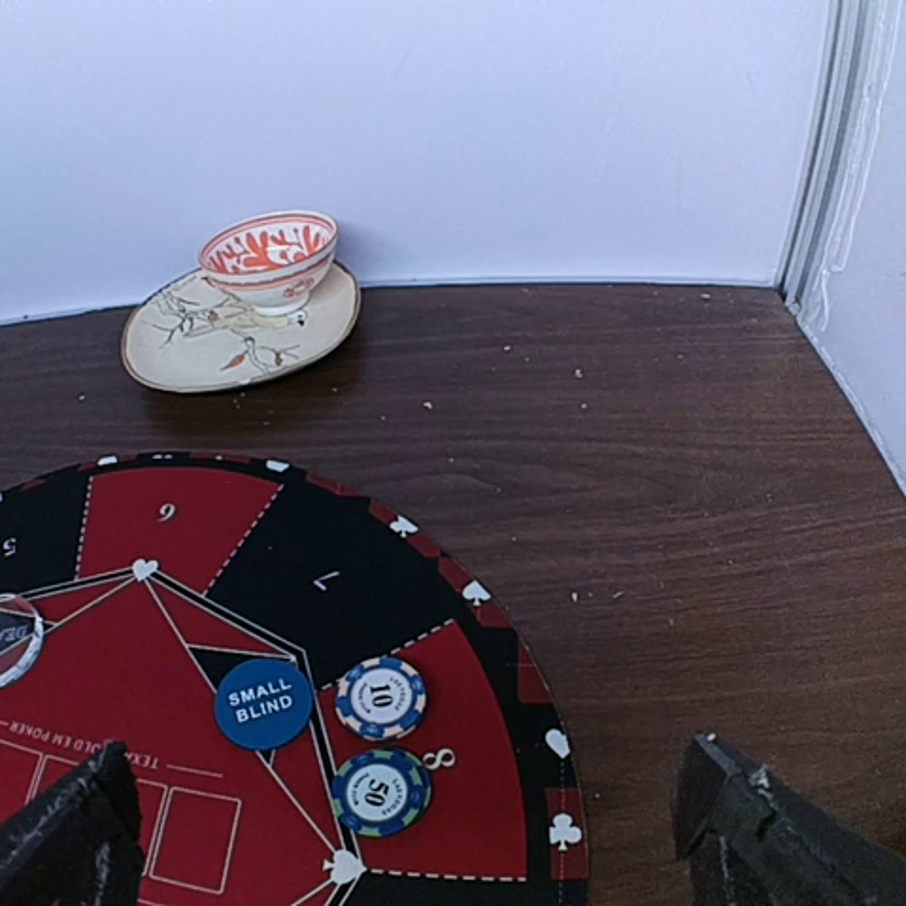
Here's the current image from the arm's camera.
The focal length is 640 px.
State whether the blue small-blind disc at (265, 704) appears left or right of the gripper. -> Left.
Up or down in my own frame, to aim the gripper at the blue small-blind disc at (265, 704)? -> Down.
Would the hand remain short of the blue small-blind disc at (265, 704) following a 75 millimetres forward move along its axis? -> Yes.
